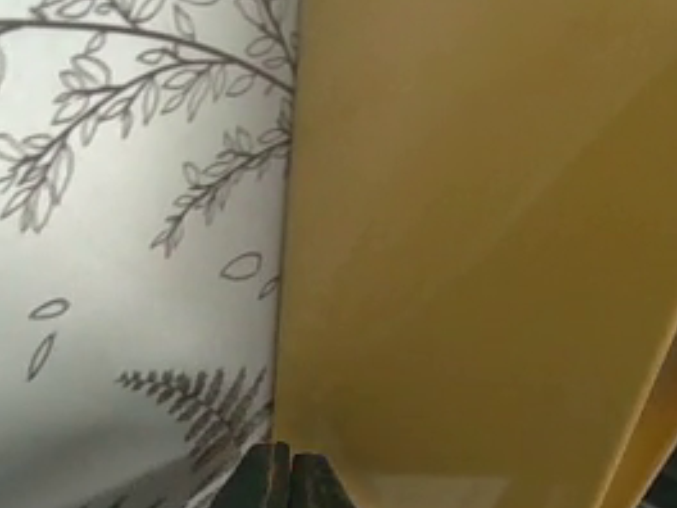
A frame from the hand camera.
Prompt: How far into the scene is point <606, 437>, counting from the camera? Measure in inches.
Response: Around 4.5 inches

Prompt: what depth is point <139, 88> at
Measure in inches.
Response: Around 3.9 inches

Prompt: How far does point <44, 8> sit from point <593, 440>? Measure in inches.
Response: Around 3.0 inches

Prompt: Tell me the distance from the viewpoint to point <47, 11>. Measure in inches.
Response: Around 3.3 inches

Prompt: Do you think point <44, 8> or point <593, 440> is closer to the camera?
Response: Point <44, 8>

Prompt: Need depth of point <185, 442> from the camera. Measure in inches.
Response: Around 5.4 inches

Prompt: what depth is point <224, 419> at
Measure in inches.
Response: Around 5.6 inches

